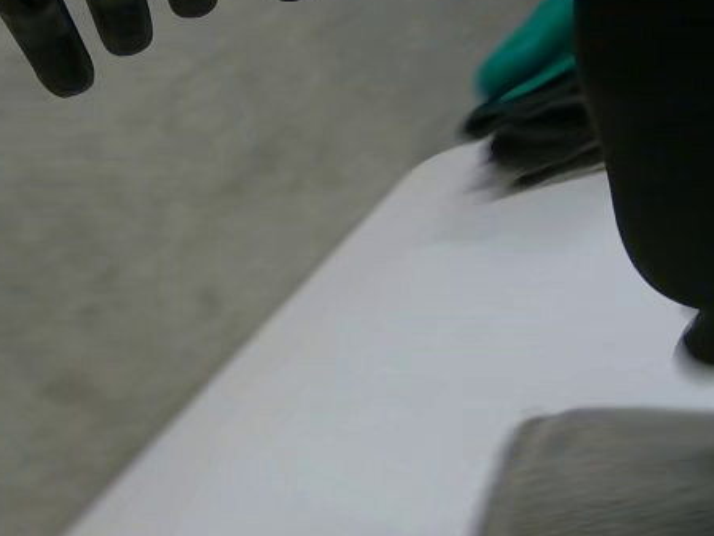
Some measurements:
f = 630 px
Tell me the distance from the viewpoint to the surface at column 121, row 258. Give it in inches. Return JSON.
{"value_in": 26.0}

How much distance separates the camera from the surface at column 199, row 198 (inches)? Return JSON.
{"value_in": 28.9}

farther from camera: the surface at column 595, row 337 or the surface at column 226, row 242? Return JSON.
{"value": "surface at column 226, row 242"}

